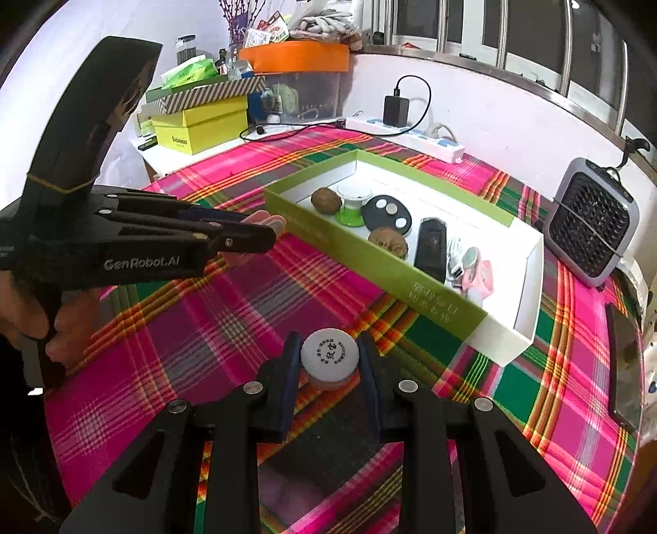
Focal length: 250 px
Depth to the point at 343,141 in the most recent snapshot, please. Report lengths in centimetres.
Approx. 41.7 centimetres
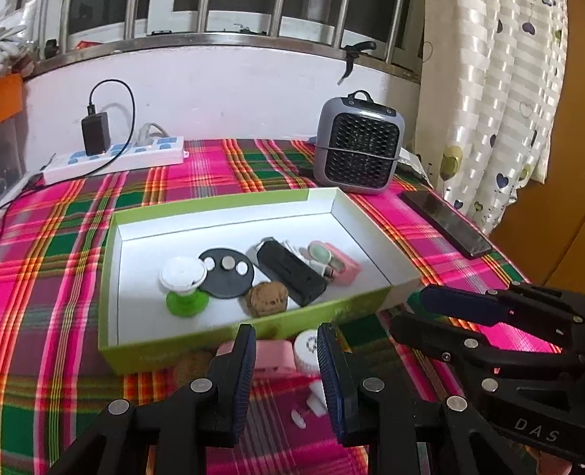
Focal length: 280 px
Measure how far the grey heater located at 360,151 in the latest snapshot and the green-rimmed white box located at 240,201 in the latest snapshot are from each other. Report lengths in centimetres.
Approx. 17.9 centimetres
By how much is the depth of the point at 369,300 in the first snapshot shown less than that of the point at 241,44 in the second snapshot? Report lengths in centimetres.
24.9 centimetres
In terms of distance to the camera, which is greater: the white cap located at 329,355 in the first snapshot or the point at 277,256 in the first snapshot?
The point at 277,256 in the first snapshot
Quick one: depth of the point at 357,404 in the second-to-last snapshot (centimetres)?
Approx. 12.7 centimetres
